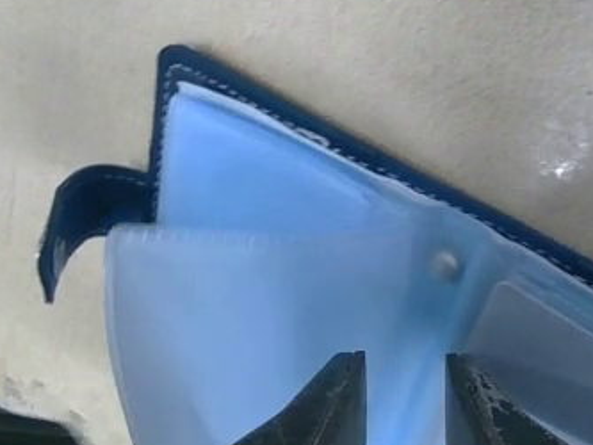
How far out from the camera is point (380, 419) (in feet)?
0.552

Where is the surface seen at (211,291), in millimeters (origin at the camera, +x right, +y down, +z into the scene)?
(-19, 16, 188)

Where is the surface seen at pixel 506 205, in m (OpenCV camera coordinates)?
(0.040, -0.003, 0.142)

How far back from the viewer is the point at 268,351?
183mm

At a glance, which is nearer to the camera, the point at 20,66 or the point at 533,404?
the point at 533,404

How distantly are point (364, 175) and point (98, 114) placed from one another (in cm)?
8.5

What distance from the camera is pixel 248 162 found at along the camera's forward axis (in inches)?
6.68

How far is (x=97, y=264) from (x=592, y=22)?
0.525 feet

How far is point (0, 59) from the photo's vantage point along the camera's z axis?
22.7cm

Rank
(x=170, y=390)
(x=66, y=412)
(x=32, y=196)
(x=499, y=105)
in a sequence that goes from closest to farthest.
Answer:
(x=499, y=105) → (x=170, y=390) → (x=32, y=196) → (x=66, y=412)

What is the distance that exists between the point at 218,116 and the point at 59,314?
11.4cm

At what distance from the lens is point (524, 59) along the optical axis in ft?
0.426

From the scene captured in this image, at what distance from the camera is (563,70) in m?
0.126

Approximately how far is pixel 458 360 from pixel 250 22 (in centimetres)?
8.3

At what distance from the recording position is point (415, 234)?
148mm

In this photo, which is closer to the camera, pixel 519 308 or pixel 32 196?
pixel 519 308

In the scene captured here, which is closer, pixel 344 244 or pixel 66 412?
pixel 344 244

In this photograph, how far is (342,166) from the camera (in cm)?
15.7

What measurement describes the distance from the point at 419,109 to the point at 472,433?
6.9 centimetres

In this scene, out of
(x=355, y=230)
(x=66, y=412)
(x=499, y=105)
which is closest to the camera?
(x=499, y=105)

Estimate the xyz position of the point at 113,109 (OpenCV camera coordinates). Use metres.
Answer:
(-0.045, -0.028, 0.204)

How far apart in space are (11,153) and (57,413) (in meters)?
0.097

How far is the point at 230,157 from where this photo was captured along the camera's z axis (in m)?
0.173
